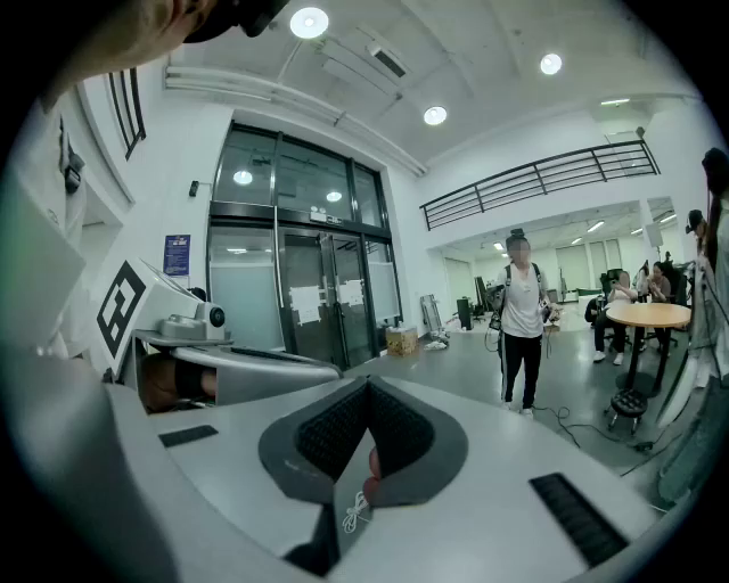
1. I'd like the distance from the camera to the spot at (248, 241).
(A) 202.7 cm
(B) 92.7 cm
(A)
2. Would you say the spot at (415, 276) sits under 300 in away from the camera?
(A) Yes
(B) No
(A)
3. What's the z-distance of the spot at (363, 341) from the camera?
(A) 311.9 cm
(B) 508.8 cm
(A)
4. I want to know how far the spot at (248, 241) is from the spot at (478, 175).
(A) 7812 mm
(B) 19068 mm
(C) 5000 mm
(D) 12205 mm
(C)
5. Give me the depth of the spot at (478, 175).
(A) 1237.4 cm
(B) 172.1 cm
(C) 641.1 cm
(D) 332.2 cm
(D)
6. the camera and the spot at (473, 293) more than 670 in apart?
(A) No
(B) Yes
(A)
